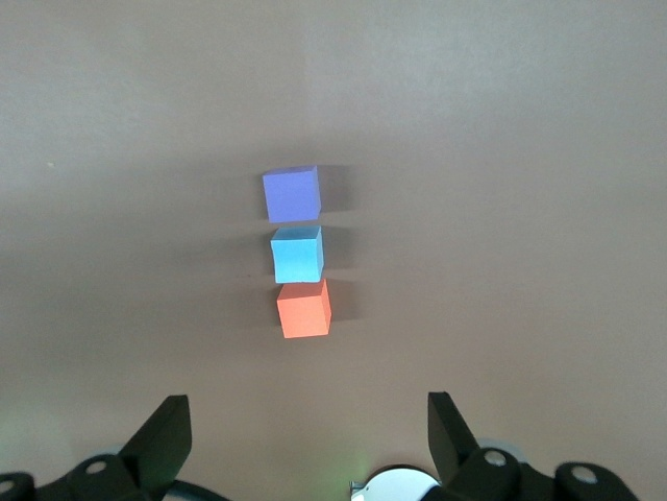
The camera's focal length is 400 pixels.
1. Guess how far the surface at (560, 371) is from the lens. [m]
approximately 0.620 m
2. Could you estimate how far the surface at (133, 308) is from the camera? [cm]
approximately 62.8 cm
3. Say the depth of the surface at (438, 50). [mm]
approximately 475 mm
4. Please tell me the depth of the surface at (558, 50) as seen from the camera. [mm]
approximately 467 mm
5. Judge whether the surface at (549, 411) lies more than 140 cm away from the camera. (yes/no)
no
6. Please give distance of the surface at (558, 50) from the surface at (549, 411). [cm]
approximately 53.3 cm
